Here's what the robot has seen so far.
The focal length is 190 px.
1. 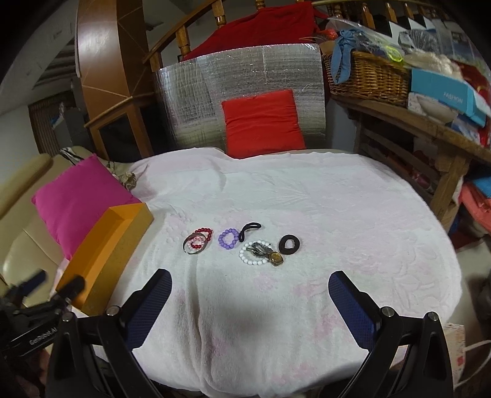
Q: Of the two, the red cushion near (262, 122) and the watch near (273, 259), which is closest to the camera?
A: Measured from the camera, the closer of the red cushion near (262, 122) and the watch near (273, 259) is the watch.
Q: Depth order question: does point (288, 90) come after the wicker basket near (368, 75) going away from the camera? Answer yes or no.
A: Yes.
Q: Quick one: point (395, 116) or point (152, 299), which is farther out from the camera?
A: As for point (152, 299) and point (395, 116), the farther away is point (395, 116).
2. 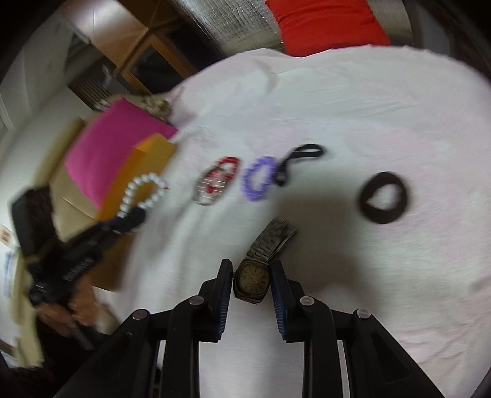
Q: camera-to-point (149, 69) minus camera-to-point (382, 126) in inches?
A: Point (149, 69) sits deeper in the scene than point (382, 126), by 20.7 inches.
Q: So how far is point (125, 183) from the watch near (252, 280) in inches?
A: The 3D distance between point (125, 183) and the watch near (252, 280) comes to 20.7 inches.
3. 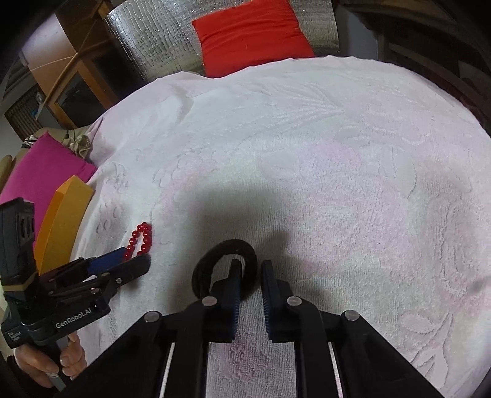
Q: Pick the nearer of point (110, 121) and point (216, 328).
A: In the depth comparison of point (110, 121) and point (216, 328), the closer one is point (216, 328).
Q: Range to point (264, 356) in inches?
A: The range from the camera to point (264, 356) is 3.8 inches.
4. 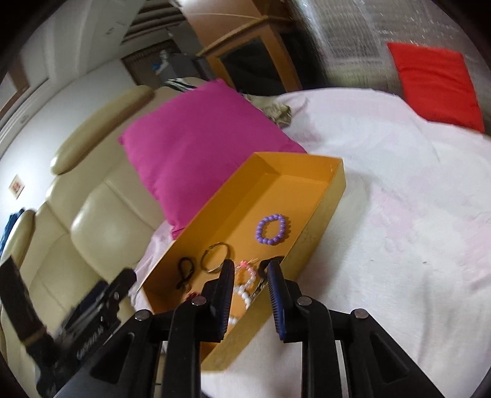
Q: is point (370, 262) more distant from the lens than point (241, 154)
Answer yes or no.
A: No.
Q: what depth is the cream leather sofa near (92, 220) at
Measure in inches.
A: In this image, the depth of the cream leather sofa near (92, 220) is roughly 16.1 inches.
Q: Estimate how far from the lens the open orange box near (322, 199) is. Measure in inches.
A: The range from the camera to the open orange box near (322, 199) is 9.2 inches.
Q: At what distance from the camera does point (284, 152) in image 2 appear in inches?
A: Along the camera's viewing axis, point (284, 152) in image 2 is 7.9 inches out.
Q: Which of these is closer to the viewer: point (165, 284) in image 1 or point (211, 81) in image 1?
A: Comparing point (165, 284) in image 1 and point (211, 81) in image 1, the smaller distance from the camera belongs to point (165, 284) in image 1.
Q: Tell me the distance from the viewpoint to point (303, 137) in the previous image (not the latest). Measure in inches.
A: The distance between the lens and point (303, 137) in the previous image (not the latest) is 6.9 inches.
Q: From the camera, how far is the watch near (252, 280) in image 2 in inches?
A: The depth of the watch near (252, 280) in image 2 is 4.5 inches.
